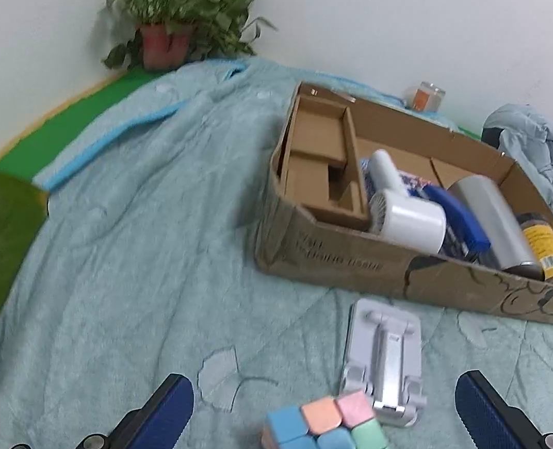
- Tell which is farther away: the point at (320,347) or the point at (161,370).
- The point at (320,347)
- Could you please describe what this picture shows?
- A cardboard box full of assorted items sits on a pale blue-green cloth, with a light grey folded plastic item and a pastel puzzle cube in front of it and a potted plant behind.
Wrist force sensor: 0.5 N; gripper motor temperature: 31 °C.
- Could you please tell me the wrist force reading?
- 0.5 N
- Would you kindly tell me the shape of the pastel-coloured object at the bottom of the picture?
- It is shaped like a cube.
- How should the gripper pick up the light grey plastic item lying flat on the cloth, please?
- Gently, by its narrow sides.
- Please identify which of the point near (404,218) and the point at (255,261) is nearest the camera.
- The point near (404,218)
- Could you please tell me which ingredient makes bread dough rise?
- Yeast
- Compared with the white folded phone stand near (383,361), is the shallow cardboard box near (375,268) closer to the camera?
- No
